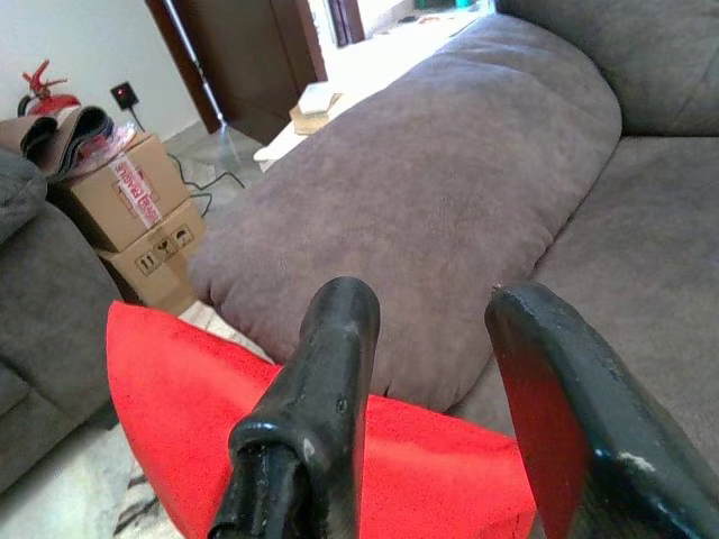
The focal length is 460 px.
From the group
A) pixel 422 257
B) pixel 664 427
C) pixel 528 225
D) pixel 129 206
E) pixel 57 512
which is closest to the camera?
pixel 664 427

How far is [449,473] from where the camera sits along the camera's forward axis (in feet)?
0.794

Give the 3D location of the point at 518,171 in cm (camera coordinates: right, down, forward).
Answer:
(15.1, -8.6, 42.2)

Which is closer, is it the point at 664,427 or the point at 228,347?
the point at 664,427

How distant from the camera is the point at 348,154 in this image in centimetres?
40.8

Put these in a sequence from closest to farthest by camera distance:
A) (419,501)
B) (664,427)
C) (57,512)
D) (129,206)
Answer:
(664,427) < (419,501) < (57,512) < (129,206)

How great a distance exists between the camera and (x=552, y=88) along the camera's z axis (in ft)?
1.695

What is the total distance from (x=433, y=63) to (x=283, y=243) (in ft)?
1.152

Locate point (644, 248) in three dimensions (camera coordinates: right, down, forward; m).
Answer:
(0.263, -0.014, 0.410)

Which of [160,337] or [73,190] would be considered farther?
[73,190]

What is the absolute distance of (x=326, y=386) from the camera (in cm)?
6.3

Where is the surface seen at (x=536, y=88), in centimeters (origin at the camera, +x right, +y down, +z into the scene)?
(20.2, -19.8, 50.7)

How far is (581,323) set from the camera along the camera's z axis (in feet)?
0.254

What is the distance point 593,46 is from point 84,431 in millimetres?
1157

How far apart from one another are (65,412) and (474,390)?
32.69 inches

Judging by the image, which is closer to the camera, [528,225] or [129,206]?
[528,225]

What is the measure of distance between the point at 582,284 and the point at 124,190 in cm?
93.1

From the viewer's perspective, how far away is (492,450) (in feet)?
0.832

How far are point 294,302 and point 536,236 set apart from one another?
0.754 feet

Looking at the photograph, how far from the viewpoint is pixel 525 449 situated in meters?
0.087

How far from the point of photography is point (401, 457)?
0.252m

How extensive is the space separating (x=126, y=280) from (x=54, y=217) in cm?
29.8

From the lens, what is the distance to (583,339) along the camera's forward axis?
72mm
